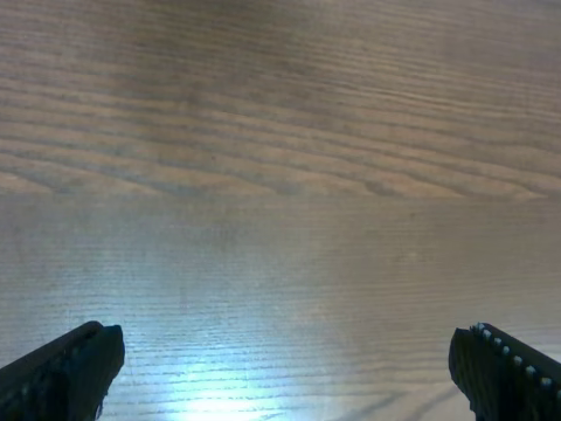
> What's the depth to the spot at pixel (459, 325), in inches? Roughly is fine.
14
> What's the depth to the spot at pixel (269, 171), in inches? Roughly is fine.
12
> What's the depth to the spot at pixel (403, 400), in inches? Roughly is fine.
14
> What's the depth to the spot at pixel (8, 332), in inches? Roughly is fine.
10
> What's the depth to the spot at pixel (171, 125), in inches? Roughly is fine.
11
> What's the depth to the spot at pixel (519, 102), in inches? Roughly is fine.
15
